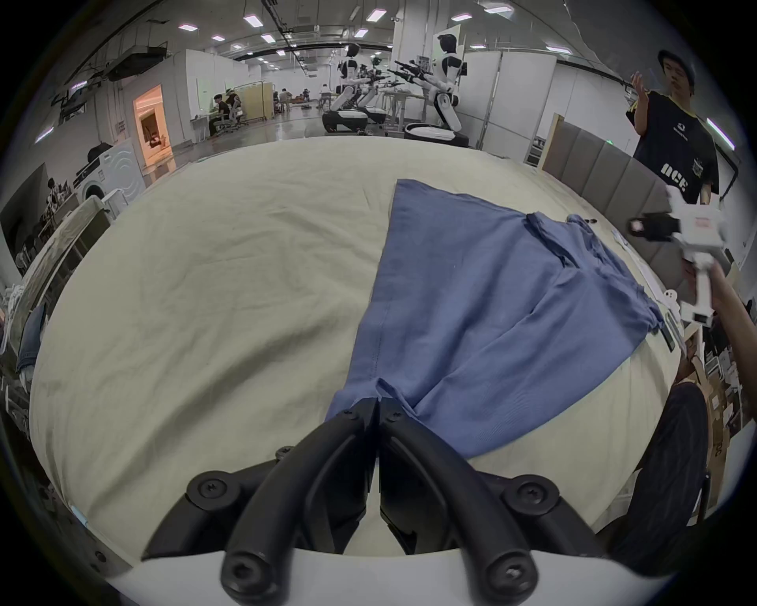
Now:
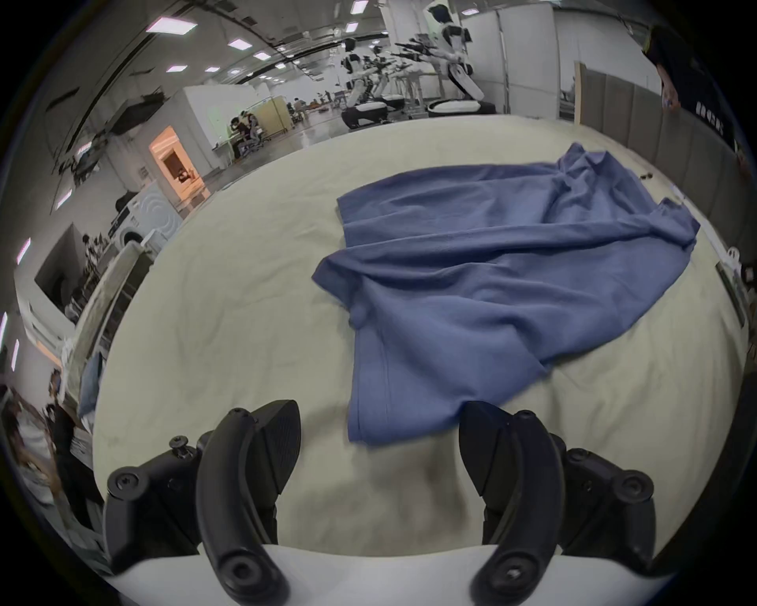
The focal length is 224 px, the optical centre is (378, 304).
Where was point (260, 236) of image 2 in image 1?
[233, 208]
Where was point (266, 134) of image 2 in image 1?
[245, 118]
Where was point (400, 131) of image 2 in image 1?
[376, 144]
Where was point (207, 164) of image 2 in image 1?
[181, 134]
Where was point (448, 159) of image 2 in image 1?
[411, 177]
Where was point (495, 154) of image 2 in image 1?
[452, 181]
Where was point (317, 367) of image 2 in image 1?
[279, 312]
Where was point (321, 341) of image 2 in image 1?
[283, 293]
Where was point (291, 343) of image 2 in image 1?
[256, 293]
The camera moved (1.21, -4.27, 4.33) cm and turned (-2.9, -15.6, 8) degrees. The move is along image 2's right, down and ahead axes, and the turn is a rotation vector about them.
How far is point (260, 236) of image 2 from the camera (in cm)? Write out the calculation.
Match in image 1: (233, 208)
Lens distortion: too large to triangulate
Depth by eye ≈ 31.9 cm
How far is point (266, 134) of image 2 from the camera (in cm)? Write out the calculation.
Match in image 1: (245, 118)
Lens distortion: too large to triangulate
Depth by eye ≈ 517.9 cm
